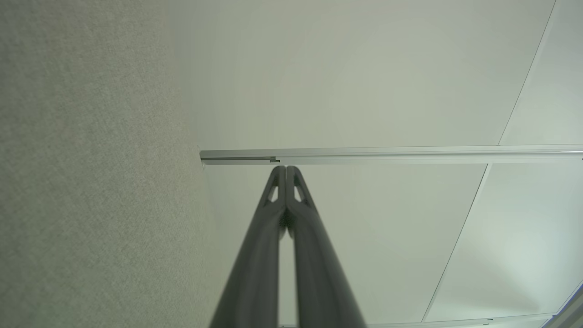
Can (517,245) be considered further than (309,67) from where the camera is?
Yes

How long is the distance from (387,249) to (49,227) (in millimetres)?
927

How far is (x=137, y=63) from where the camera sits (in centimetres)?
23.2

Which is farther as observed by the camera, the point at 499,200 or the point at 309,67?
the point at 499,200

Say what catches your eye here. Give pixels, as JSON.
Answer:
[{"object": "thin metal rail", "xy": [387, 154]}]

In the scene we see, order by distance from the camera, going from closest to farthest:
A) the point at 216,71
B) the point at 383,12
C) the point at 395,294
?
the point at 383,12, the point at 216,71, the point at 395,294

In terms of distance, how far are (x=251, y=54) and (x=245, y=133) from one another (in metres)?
0.219

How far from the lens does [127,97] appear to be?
0.214 meters

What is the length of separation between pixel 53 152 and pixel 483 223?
1.094 metres

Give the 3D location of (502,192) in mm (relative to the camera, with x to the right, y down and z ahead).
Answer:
(715, 117, 739)

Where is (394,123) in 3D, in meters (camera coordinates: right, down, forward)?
(0.298, -0.101, 0.648)

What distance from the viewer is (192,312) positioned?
0.334m

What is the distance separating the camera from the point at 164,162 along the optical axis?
278 millimetres

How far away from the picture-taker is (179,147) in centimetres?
31.8

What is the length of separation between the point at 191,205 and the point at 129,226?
0.146 m

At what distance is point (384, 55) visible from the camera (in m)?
0.577

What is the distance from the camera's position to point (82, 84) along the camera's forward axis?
0.165 metres

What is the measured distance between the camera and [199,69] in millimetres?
606
